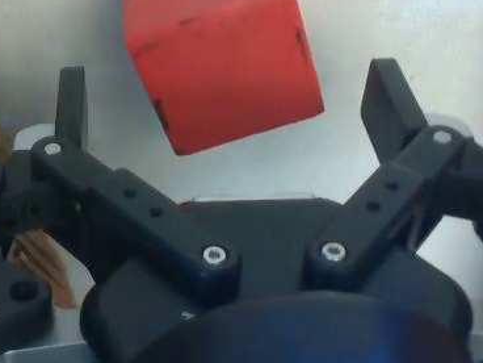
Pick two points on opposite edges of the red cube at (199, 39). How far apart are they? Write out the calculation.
Physical size ≈ 4.7 cm
Edge pixels: (132, 60), (299, 10)
Size in pixels = sqrt((299 - 132)^2 + (60 - 10)^2) = 174 px
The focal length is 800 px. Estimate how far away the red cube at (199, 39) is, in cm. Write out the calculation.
Depth = focal length * physical size / size in pixels = 800 * 4.7 / 174 = 21.6 cm
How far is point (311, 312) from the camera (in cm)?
11.7
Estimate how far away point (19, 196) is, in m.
0.176
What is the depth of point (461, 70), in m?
0.289
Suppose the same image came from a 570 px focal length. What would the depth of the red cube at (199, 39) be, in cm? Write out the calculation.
Depth = focal length * physical size / size in pixels = 570 * 4.7 / 174 = 15.4 cm
